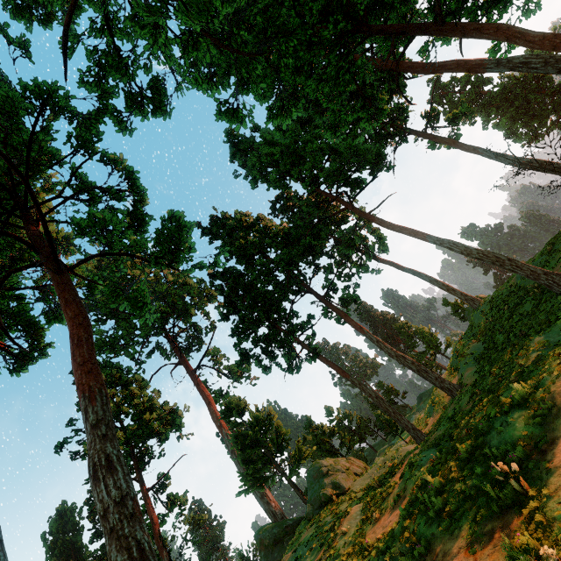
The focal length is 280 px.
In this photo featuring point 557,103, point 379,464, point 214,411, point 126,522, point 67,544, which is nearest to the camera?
point 126,522

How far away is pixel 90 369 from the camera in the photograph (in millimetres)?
7309

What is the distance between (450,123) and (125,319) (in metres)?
49.2

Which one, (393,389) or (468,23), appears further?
(393,389)

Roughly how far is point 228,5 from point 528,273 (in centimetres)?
1923

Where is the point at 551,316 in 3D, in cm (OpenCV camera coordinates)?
(1439, 193, 1488)

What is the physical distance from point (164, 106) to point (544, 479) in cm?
1806

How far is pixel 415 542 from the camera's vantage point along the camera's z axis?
26.5 ft

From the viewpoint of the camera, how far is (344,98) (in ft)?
82.9

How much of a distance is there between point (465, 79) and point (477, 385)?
203 ft

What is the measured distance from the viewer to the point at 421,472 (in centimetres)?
1123

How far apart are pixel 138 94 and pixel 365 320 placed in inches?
2410

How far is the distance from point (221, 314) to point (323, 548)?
19015mm

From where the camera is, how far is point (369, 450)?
2016 inches

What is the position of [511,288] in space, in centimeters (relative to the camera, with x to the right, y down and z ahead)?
(1855, 67, 2253)

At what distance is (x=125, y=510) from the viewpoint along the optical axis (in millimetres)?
5270

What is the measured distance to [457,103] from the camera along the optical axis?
2064 inches

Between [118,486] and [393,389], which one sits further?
[393,389]

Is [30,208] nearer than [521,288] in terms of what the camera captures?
Yes

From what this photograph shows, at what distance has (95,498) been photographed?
544 cm

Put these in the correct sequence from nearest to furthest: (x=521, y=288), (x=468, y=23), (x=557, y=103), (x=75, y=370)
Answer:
(x=75, y=370), (x=468, y=23), (x=521, y=288), (x=557, y=103)

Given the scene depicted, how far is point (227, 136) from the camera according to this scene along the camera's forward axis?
30.0 meters

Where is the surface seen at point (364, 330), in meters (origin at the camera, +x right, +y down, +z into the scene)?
(7.15, 4.23, 23.95)
